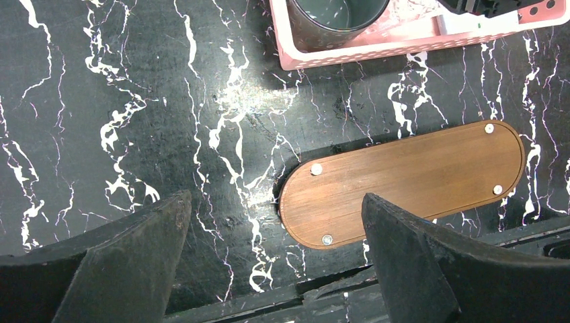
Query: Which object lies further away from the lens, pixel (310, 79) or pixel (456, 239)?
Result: The more distant is pixel (310, 79).
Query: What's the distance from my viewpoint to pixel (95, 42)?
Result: About 285 mm from the camera.
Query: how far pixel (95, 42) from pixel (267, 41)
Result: About 173 mm, straight-line.
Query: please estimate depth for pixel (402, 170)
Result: I'd estimate 326 mm.
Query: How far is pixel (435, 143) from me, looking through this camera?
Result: It's 329 mm away.
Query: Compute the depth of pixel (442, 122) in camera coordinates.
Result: Around 359 mm.
